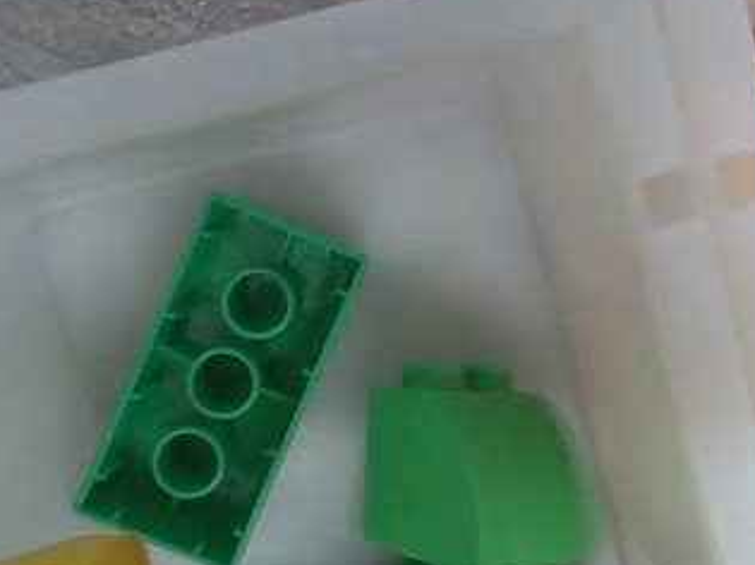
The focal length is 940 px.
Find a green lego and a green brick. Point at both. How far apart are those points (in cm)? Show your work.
Green lego: at (262, 293), depth ≈ 17.5 cm
Green brick: at (475, 487), depth ≈ 15.6 cm
Offset in the image plane ≈ 5.0 cm
Depth offset = 17.5 - 15.6 = 1.9 cm
Total distance = sqrt(offset in the image plane^2 + depth offset^2) = sqrt(5.0^2 + 1.9^2) = 5.3 cm
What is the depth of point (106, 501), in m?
0.172
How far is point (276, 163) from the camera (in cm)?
19.3
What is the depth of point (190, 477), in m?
0.174
